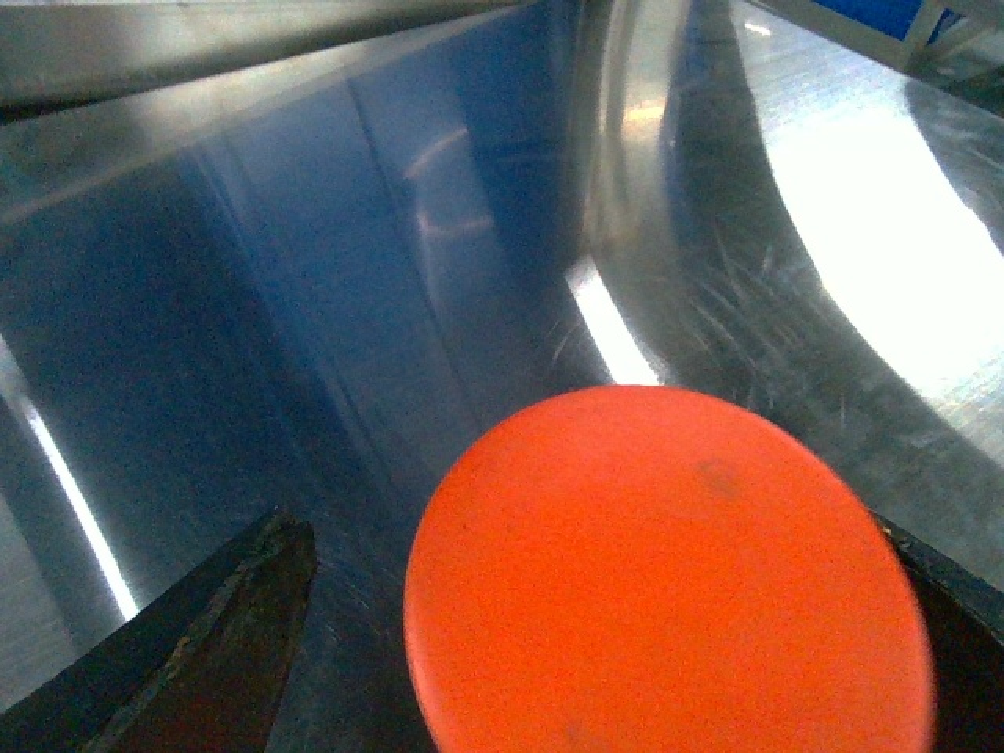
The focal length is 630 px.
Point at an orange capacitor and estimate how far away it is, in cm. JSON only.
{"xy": [667, 573], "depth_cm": 6.6}
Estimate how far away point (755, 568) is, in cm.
6.6
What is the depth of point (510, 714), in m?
0.061
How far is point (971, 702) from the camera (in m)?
0.068
